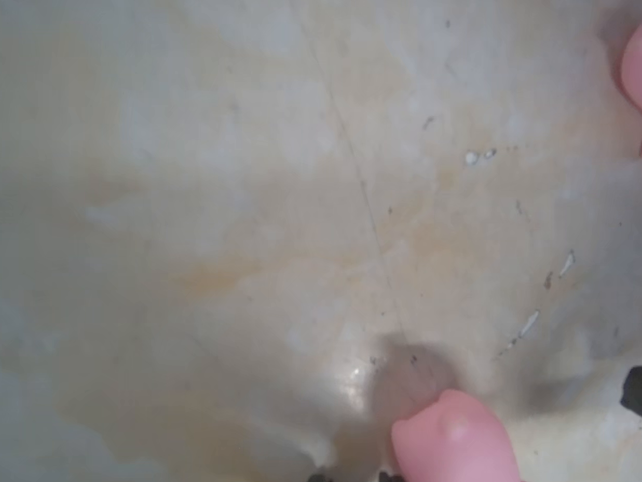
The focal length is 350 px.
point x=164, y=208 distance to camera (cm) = 7.4
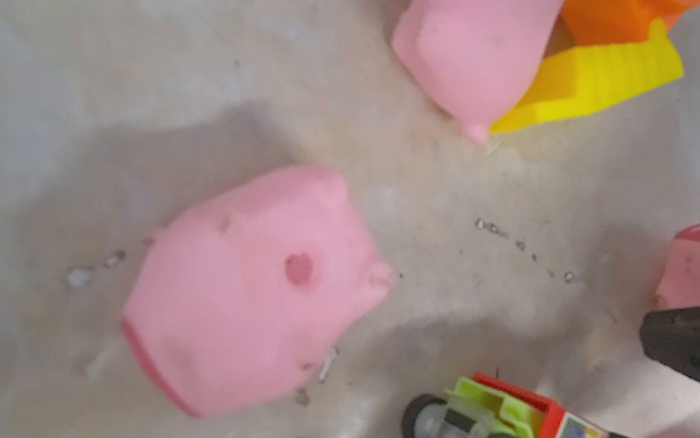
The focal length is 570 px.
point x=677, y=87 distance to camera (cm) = 15.8
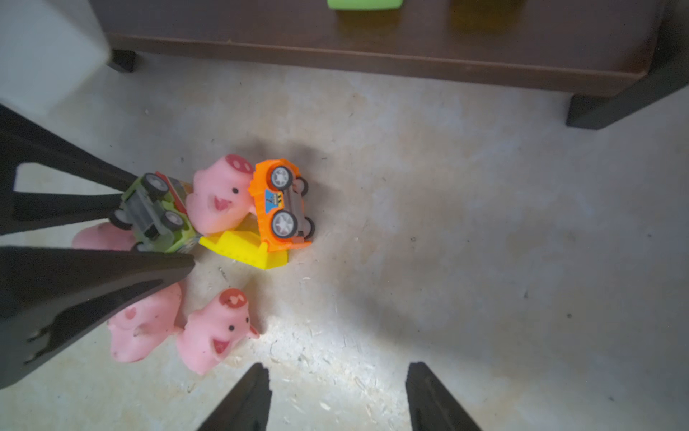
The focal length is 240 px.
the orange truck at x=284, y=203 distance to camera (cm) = 11.7
